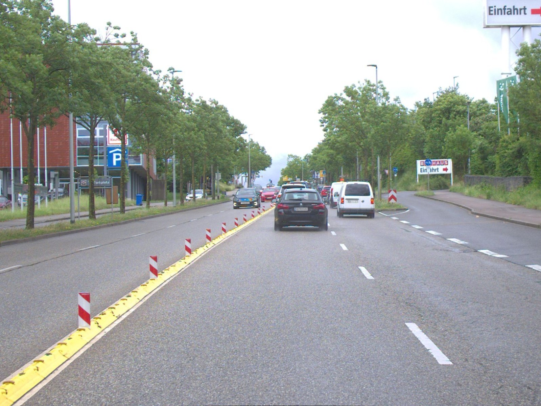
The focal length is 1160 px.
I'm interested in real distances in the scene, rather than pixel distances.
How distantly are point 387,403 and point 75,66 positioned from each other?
117ft

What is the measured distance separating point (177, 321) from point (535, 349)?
13.4ft

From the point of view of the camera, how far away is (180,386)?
349 inches

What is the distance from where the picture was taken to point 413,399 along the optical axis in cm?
841

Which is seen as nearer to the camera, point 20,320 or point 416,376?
point 416,376

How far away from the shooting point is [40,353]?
10461 millimetres

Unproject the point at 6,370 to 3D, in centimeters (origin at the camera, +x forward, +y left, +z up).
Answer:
(957, 218, -137)

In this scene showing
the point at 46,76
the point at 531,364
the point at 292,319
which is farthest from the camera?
the point at 46,76

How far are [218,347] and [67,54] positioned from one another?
3126 centimetres

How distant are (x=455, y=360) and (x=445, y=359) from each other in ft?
0.57

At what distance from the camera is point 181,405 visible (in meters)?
8.04

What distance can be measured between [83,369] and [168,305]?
5208mm

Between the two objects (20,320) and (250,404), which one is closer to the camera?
(250,404)

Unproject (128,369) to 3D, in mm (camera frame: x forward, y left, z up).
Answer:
(9634, 1179, -1377)

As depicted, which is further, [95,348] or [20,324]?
[20,324]

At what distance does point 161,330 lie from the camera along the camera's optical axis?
40.1 feet

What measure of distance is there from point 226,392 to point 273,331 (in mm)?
3600

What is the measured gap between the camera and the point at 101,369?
31.8 ft

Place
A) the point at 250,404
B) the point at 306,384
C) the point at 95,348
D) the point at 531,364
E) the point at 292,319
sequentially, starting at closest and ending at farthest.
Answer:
the point at 250,404 → the point at 306,384 → the point at 531,364 → the point at 95,348 → the point at 292,319

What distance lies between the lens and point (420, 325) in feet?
42.1

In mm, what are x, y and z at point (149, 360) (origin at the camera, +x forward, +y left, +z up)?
(10597, 1109, -1426)

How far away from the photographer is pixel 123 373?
31.0ft

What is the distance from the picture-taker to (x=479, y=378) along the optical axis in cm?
937
